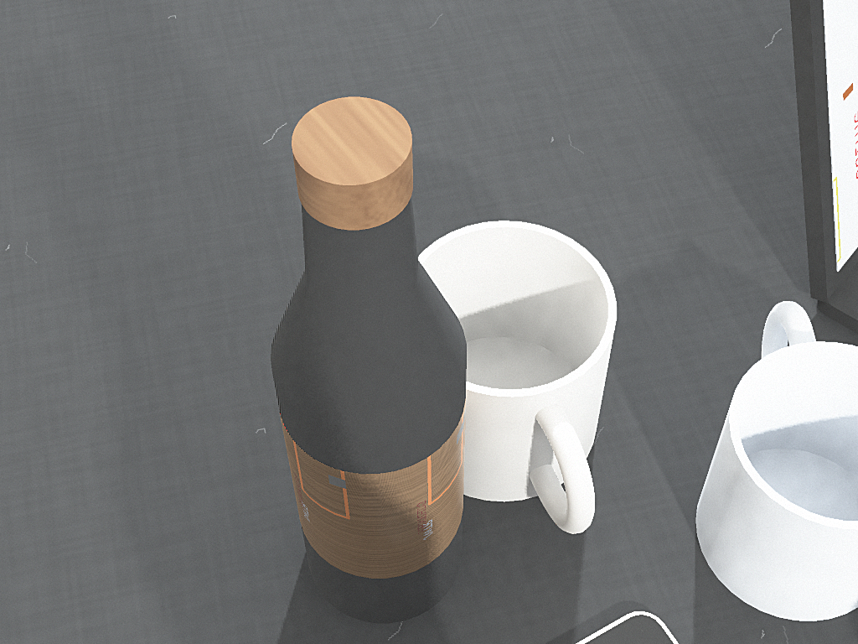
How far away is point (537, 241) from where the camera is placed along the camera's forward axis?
51.6 centimetres

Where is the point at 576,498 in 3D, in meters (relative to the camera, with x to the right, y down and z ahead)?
(0.052, 0.062, 0.468)

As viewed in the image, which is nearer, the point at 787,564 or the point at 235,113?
the point at 787,564

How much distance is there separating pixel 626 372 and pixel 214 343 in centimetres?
17.8

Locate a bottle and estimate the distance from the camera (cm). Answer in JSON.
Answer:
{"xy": [370, 374], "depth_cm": 37.7}

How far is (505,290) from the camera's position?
54.6 centimetres

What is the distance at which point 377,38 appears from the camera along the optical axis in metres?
0.687

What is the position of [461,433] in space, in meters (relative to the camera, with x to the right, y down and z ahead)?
(0.010, 0.036, 0.429)

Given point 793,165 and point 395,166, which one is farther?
point 793,165

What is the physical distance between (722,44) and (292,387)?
1.259 ft

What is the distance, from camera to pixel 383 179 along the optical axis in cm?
32.4

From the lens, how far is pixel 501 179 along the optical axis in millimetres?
631

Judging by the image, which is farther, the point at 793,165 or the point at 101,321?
the point at 793,165

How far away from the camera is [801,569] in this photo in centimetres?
46.8

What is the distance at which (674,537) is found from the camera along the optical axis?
0.521 m

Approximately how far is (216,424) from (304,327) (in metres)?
0.188

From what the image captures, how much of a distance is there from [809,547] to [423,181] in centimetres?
26.3

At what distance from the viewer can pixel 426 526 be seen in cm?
44.8
